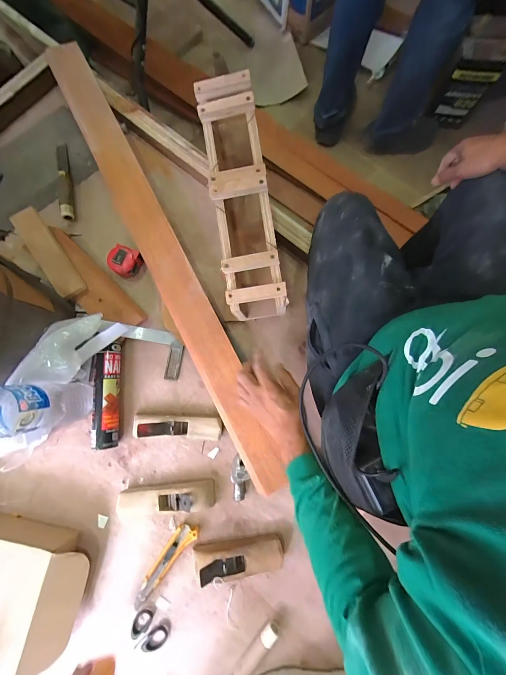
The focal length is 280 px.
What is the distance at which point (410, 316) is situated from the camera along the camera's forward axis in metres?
0.41

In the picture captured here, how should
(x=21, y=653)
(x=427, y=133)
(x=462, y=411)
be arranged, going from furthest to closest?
(x=427, y=133) > (x=21, y=653) > (x=462, y=411)

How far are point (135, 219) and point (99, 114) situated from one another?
25.9cm

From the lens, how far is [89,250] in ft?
2.13

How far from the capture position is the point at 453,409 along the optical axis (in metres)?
0.20

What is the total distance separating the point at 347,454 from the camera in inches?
13.35

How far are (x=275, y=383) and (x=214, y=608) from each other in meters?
0.46

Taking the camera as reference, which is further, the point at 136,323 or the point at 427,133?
the point at 427,133

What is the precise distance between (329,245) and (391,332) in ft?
0.68

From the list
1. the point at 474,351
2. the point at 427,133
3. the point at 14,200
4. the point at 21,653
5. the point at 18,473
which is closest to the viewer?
the point at 474,351

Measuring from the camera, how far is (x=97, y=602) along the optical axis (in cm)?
53.2

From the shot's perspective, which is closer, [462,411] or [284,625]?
[462,411]

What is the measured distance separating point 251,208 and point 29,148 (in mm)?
532

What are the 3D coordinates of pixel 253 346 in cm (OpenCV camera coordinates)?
(0.4, 2.1, 60.1)

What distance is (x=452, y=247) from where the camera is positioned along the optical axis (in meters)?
0.49

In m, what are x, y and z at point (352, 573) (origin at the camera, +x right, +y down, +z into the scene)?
(0.109, 0.257, 0.297)

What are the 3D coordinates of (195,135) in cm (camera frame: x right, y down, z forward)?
(-20.9, -74.9, 105.4)

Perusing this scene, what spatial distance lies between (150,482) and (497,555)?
57.7 cm

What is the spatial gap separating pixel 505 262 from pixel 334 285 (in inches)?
11.46

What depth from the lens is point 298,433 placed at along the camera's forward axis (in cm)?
44.8

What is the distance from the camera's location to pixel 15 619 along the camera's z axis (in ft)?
1.53

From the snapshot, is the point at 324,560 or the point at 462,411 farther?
the point at 324,560

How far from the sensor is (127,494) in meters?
0.54
